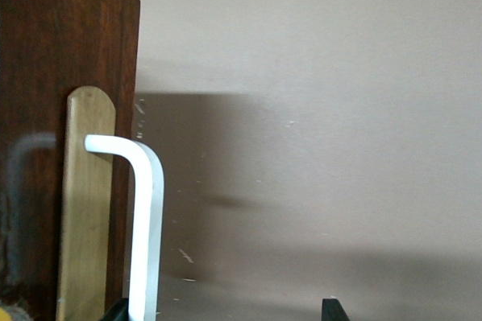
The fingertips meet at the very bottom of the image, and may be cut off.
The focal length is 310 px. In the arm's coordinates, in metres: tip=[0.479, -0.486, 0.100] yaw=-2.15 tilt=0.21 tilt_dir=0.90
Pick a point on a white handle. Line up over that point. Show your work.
White handle: pixel (147, 236)
Going straight down, the gripper lands at: (265, 253)
Error right in the picture ≈ -0.024 m
Error up in the picture ≈ 0.046 m
Picture right, in the arm's axes = (cos(yaw), sin(yaw)) = (cos(-2.15), sin(-2.15)) = (-0.547, -0.837)
Picture up, in the arm's axes = (-sin(yaw), cos(yaw)) = (0.837, -0.547)
Move = error right * picture right + error up * picture up = -0.024 * (-0.547, -0.837) + 0.046 * (0.837, -0.547) = (0.052, -0.005) m
New position = tip + move = (0.479, -0.486) + (0.052, -0.005) = (0.531, -0.491) m
Distance to move = sqrt(0.052^2 + (-0.005)^2) = 0.052 m
Lined up before moving (within 0.02 m)? 0.052 >= 0.02, so no
